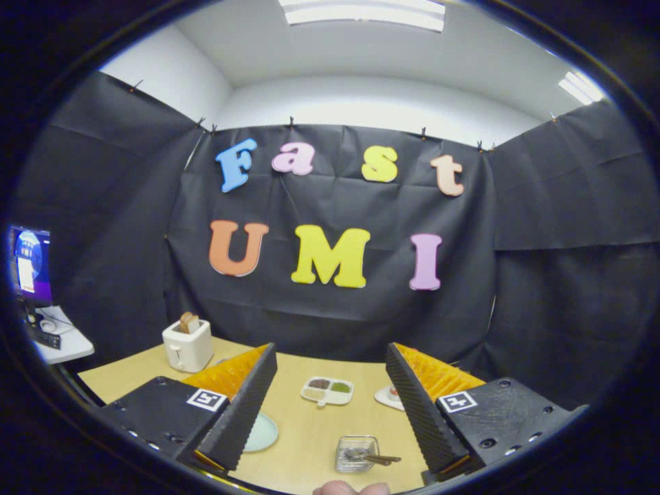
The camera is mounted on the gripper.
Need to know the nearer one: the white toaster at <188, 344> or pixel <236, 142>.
The white toaster at <188, 344>
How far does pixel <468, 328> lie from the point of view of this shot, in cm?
90.5 cm
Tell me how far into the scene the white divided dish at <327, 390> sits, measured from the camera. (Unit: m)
0.579 m
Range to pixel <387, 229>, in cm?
102.3 cm
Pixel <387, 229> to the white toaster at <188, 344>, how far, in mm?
983 mm
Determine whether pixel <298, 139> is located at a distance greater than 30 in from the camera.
Yes
